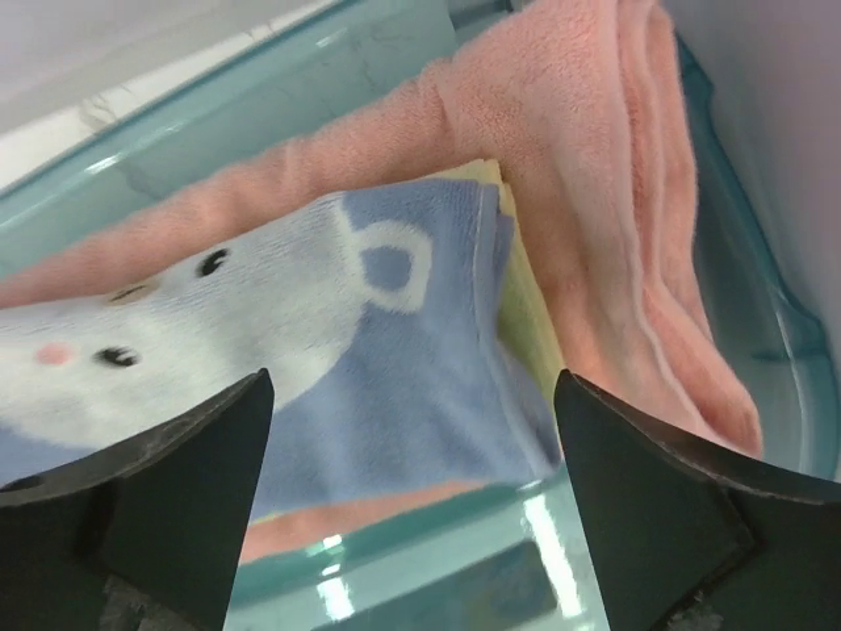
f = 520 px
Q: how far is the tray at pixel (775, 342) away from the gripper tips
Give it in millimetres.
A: 128 mm
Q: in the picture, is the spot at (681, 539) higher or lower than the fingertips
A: Lower
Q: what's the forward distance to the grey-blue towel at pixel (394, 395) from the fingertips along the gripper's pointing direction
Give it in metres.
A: 0.028 m
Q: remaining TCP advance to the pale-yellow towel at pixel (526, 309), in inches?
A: 2.0 in
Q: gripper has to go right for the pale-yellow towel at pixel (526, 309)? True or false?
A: True
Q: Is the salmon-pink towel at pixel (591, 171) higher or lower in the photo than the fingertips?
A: Higher
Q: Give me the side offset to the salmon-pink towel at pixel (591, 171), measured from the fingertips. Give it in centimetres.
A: Right 5.7 cm
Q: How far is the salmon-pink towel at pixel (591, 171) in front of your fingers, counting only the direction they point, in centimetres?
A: 5.8 cm
